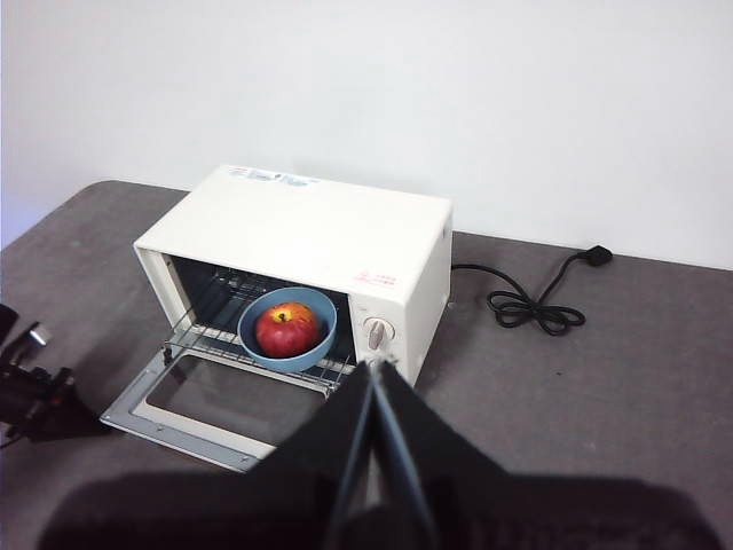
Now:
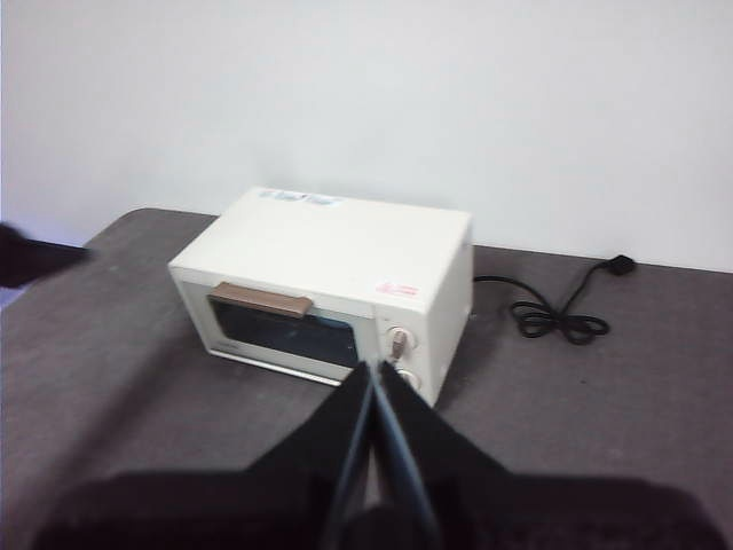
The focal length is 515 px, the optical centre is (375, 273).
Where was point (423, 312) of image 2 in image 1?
[402, 302]
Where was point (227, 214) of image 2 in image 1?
[197, 192]
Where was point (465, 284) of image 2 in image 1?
[444, 273]
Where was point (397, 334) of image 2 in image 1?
[375, 324]
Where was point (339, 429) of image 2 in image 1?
on the gripper
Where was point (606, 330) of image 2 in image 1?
[582, 321]
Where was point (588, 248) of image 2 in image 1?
[566, 237]
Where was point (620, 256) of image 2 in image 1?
[597, 246]
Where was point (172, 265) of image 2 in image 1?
[137, 244]
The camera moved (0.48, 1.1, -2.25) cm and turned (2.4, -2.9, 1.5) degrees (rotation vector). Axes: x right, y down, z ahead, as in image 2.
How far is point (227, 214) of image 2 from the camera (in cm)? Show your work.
In image 1: (197, 192)
Lens distortion: small
Without the rotation = (197, 192) rotated by (-2.4, 2.9, -1.5) degrees = (225, 219)
Shift in y = 219 − 214 = 5 px, too small to triangulate
Estimated depth ≈ 76.3 cm
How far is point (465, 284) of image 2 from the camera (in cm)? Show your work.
In image 1: (444, 273)
Lens distortion: small
Without the rotation = (444, 273) rotated by (-2.4, 2.9, -1.5) degrees = (471, 293)
Shift in y = 293 − 284 = 9 px, too small to triangulate
Estimated depth ≈ 73.3 cm
